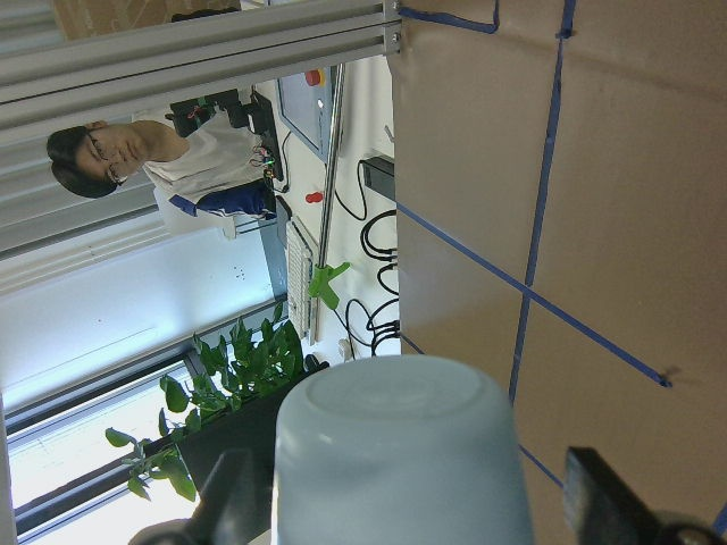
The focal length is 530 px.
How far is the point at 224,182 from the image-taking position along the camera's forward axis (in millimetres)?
1573

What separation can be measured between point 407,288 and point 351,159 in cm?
28.1

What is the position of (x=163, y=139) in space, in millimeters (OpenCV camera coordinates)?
(-557, -367, 1451)

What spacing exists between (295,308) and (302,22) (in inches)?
42.18

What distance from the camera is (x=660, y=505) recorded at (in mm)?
508

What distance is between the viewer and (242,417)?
0.968 m

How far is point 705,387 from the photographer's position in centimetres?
41.7

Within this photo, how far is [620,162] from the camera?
40.8 cm

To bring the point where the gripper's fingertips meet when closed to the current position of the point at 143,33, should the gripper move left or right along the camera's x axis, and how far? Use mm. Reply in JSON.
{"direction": "left", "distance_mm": 194}

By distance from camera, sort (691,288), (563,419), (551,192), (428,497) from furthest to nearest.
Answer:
(563,419), (551,192), (691,288), (428,497)

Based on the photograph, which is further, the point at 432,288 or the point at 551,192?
the point at 432,288

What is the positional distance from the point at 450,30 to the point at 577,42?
14.7cm

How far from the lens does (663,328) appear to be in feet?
1.410

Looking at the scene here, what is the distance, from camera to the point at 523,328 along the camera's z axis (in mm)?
587

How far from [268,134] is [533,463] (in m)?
0.897

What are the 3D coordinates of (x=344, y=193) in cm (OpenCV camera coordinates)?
(-4.0, -15.1, 100.9)

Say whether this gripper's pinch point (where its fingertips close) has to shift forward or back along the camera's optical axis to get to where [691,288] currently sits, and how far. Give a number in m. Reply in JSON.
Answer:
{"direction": "forward", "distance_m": 0.236}

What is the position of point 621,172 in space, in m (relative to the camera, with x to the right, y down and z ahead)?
(0.199, -0.078, 0.410)

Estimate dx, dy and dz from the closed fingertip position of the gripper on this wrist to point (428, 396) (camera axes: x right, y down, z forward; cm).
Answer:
(0.3, -2.9, -3.8)

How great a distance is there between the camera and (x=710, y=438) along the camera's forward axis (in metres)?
0.430

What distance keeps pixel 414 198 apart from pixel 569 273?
0.242 metres

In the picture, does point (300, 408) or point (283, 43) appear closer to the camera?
point (300, 408)

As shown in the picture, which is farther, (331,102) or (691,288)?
(331,102)

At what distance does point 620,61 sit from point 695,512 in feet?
1.302

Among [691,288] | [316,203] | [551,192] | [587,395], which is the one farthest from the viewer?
[316,203]

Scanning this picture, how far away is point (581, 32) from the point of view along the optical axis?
1.297 ft

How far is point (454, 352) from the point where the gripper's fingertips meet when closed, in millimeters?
589
